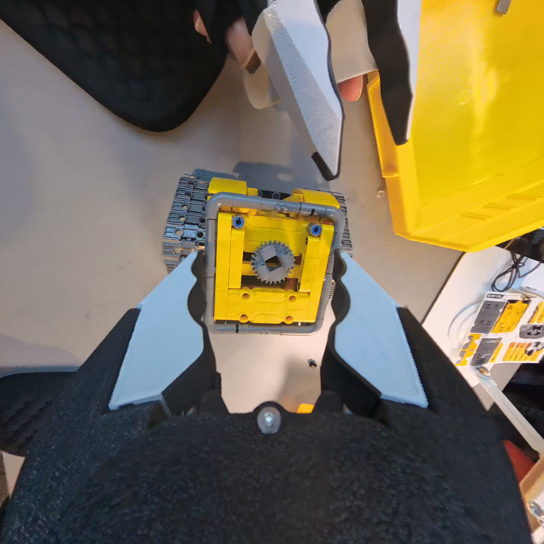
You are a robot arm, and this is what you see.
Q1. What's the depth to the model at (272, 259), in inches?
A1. 6.1 inches

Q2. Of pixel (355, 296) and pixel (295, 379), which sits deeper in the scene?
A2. Pixel (295, 379)

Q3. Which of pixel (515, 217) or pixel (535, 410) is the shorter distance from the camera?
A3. Pixel (515, 217)

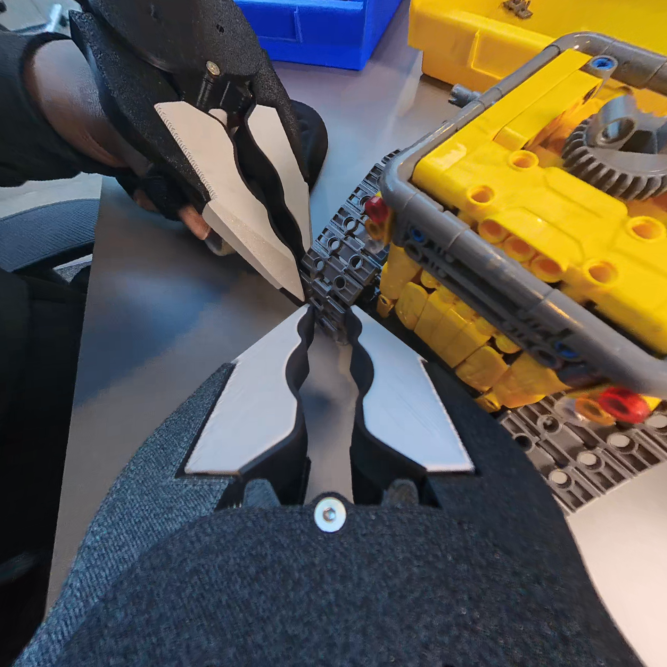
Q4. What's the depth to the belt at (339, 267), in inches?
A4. 5.4 inches

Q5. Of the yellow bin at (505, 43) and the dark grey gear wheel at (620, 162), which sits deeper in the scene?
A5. The yellow bin

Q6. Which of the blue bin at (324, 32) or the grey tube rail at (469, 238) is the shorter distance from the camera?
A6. The grey tube rail

